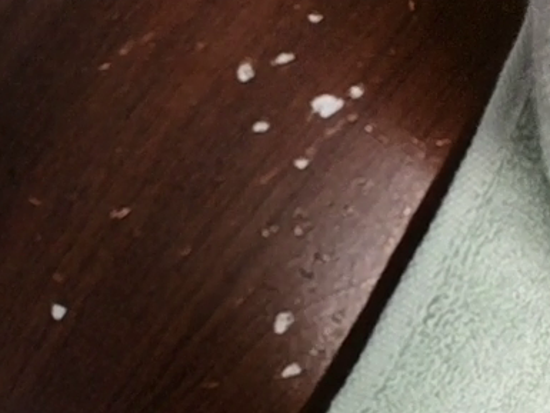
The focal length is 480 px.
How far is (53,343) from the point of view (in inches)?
3.14

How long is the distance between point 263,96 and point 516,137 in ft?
0.168

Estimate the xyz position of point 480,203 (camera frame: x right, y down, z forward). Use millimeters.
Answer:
(40, -1, 88)

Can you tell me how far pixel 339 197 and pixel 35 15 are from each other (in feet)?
0.213

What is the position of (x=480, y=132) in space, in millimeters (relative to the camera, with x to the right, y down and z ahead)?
(40, -15, 88)

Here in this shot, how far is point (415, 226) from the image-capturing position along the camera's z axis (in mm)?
89

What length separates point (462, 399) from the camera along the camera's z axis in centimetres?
9.1

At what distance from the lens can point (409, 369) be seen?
88 mm

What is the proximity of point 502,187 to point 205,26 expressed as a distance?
0.210ft

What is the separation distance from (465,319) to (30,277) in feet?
0.274

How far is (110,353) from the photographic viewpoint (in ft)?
0.268

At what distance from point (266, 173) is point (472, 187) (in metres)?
0.040

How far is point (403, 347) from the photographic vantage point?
88mm

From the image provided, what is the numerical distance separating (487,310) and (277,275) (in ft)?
0.144

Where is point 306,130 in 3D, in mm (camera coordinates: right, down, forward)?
(6, -13, 84)

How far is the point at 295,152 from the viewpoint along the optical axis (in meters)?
0.084

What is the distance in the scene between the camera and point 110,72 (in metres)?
0.079

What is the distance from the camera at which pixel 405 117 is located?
8.7 centimetres
